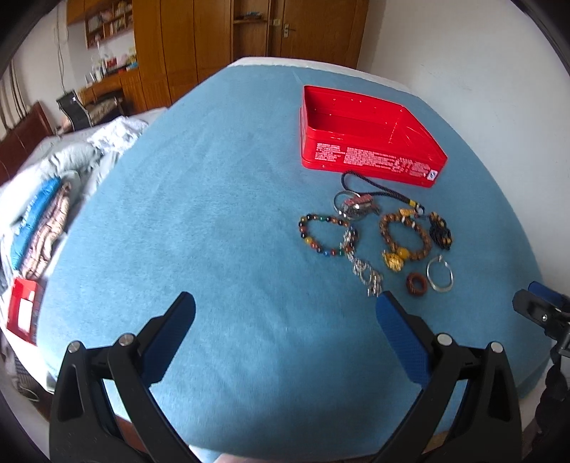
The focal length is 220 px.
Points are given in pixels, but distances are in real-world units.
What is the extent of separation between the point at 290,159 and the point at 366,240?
0.562 ft

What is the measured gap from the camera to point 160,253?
0.21 metres

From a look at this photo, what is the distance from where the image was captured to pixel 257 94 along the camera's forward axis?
50.2 centimetres

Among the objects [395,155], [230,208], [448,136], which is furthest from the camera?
[448,136]

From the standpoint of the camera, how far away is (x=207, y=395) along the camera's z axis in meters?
0.14

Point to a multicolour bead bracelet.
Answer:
(322, 235)

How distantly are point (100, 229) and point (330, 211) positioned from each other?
0.32 meters

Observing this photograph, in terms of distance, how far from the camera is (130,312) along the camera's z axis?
171 mm

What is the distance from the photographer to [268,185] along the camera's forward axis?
28.6 cm

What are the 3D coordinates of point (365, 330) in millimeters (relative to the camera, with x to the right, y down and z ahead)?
(75, 90, 184)

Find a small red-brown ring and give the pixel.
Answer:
(416,284)

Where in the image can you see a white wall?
(481, 53)

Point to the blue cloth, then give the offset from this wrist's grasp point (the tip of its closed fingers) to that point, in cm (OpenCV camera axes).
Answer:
(213,213), offset (-8.6, -6.0, 12.2)

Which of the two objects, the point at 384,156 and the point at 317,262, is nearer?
the point at 317,262

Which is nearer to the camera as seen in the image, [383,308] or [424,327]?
[424,327]

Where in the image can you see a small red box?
[21,313]

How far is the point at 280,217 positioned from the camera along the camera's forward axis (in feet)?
0.84

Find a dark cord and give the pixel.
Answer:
(359,185)

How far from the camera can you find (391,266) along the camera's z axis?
0.738 ft

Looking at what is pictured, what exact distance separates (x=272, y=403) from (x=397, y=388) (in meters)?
0.12

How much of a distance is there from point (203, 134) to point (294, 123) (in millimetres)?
180

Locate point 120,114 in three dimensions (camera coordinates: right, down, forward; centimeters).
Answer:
(-170.4, -124.8, 150.8)

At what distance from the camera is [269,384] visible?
152mm
